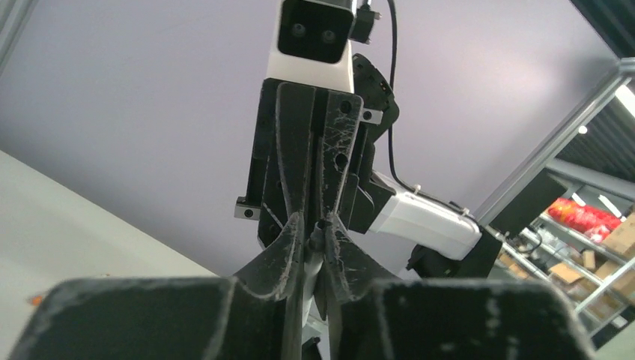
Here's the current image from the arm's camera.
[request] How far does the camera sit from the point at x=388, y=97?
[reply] Approx. 27.8 centimetres.
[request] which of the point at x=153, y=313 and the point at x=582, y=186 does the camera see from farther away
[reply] The point at x=582, y=186.
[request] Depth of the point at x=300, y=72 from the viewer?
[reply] Approx. 20.2 centimetres.
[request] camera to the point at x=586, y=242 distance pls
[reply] Approx. 332.1 centimetres.
